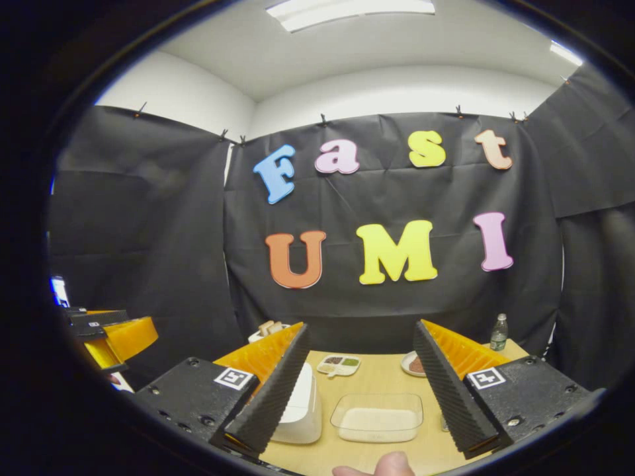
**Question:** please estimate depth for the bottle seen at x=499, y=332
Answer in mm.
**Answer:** 440 mm

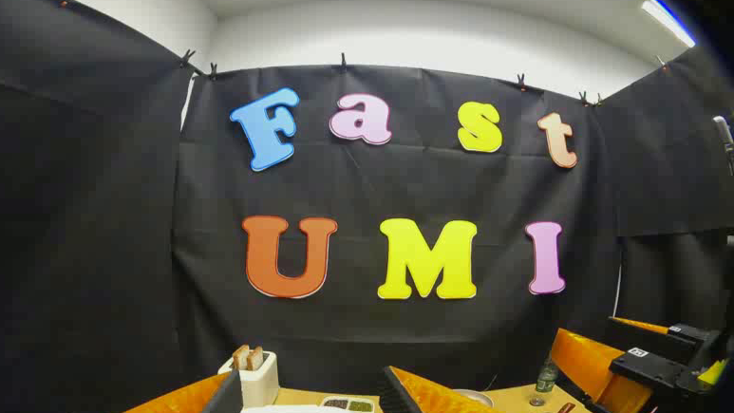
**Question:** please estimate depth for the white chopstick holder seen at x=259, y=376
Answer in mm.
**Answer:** 571 mm

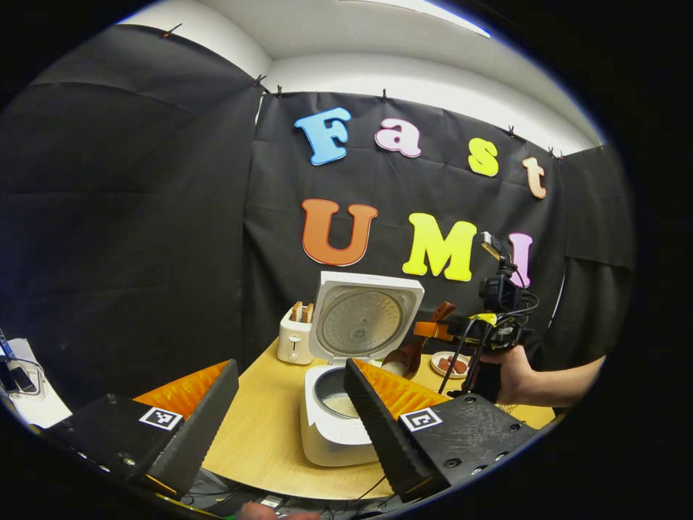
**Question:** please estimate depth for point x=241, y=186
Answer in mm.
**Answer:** 799 mm

